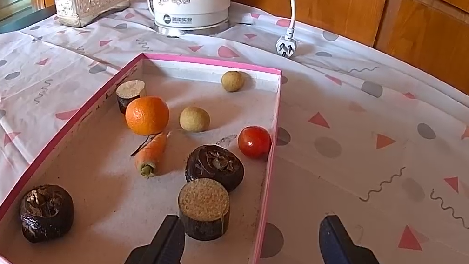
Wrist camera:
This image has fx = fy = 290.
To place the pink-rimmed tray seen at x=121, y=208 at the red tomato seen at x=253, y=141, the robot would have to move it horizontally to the right in the image.
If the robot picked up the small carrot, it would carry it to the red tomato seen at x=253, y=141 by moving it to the right in the frame.
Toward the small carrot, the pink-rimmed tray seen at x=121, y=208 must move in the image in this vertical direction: up.
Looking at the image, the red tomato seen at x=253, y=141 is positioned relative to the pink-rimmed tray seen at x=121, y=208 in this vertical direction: up.
